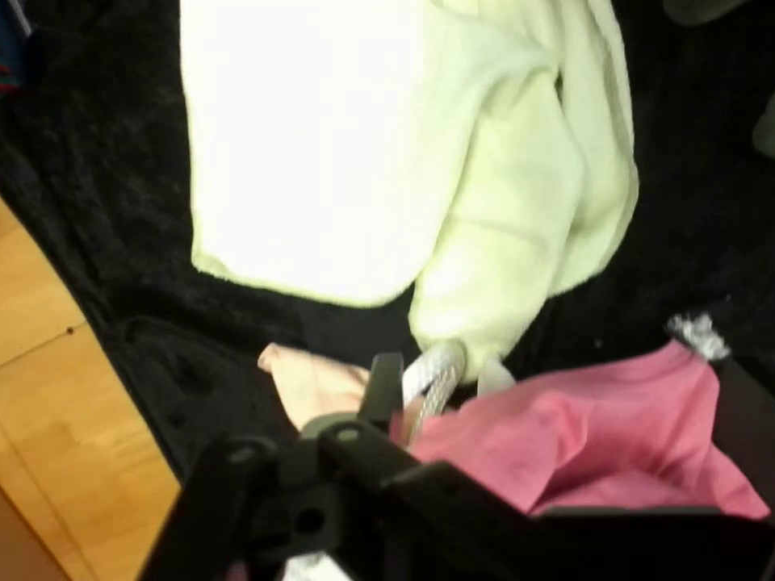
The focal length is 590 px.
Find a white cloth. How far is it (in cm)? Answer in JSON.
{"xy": [411, 123], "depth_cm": 30.4}
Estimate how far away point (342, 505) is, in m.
0.112
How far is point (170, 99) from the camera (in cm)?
35.8
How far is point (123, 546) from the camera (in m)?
0.448
